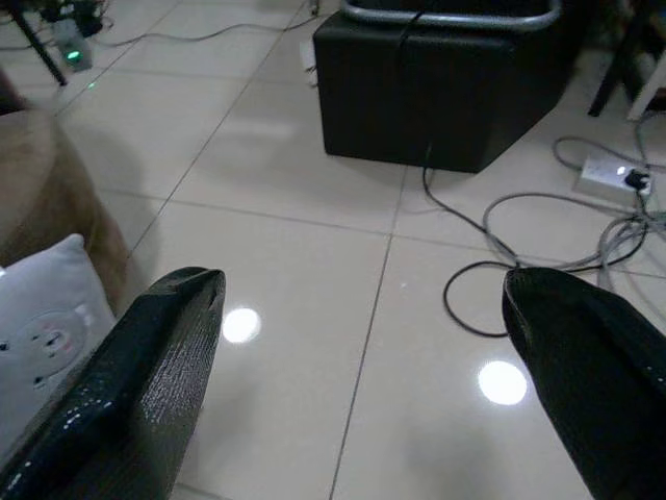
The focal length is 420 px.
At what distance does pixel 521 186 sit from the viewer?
3.168ft

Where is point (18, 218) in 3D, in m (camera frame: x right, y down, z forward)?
(-0.418, -0.038, 0.571)

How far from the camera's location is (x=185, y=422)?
0.265 ft

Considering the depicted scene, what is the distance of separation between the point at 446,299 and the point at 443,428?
239 mm

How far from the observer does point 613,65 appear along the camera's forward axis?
104.0 centimetres

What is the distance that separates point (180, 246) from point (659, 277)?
0.972 meters

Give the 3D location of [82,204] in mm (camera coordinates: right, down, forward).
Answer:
(-421, -71, 724)

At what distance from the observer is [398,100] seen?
0.906m

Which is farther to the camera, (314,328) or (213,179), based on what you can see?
(213,179)

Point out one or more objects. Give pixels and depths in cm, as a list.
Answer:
- pillow (41,333): 45.8 cm
- sofa (41,177): 61.5 cm

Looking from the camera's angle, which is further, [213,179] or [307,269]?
[213,179]

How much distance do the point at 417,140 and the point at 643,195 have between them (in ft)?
1.607

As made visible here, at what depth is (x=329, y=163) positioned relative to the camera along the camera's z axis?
1.072 meters

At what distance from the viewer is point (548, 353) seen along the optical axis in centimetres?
8.5

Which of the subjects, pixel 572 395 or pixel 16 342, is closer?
pixel 572 395

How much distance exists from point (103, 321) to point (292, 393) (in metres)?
0.337

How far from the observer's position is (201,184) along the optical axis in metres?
1.059

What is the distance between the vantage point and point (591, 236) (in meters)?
0.868
